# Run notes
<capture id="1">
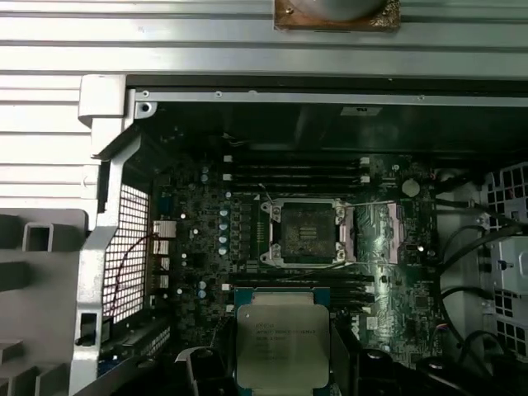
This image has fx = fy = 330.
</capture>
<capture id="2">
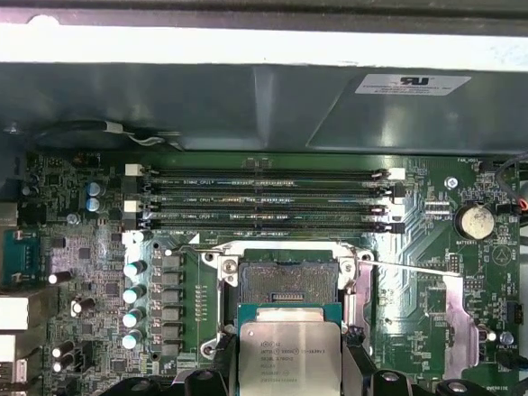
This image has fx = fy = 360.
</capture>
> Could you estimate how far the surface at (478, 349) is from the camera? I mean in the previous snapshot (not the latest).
roughly 35.4 centimetres
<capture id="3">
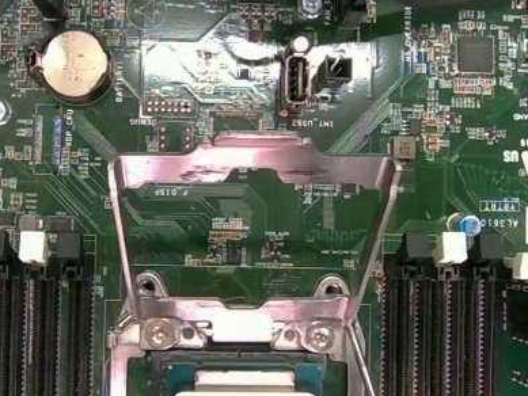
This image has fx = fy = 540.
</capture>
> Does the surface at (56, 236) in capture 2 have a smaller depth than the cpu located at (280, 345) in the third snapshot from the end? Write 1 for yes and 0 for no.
0
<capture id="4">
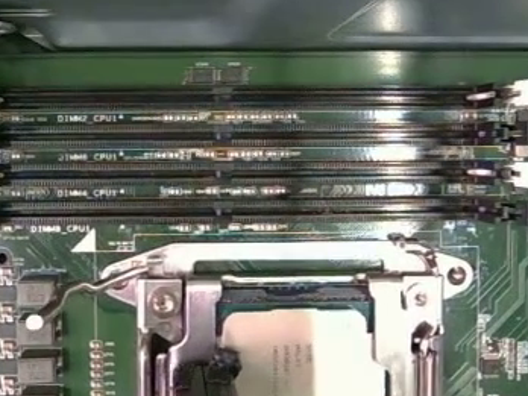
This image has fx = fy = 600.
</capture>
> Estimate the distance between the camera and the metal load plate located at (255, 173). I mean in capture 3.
roughly 16.6 centimetres
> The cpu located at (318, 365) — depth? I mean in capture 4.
roughly 16.8 centimetres
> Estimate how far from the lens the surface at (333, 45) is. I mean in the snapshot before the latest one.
roughly 17.1 centimetres
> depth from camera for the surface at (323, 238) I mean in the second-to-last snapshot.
roughly 16.7 centimetres
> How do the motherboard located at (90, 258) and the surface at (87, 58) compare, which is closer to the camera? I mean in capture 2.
the surface at (87, 58)
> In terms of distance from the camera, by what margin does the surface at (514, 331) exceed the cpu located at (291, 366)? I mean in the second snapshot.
roughly 6.6 centimetres
